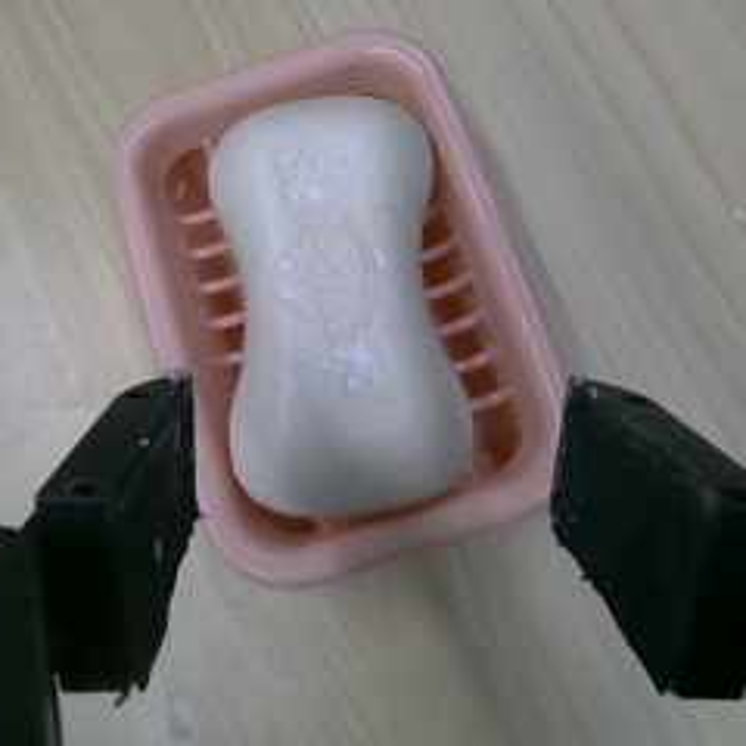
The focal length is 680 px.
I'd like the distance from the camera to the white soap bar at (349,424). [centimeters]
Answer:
Depth: 13.3 cm.
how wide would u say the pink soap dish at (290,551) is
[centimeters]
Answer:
The pink soap dish at (290,551): about 8.4 cm.
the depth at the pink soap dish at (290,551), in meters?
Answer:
0.145 m from the camera.
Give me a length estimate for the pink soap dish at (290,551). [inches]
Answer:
Looks like 4.7 in.
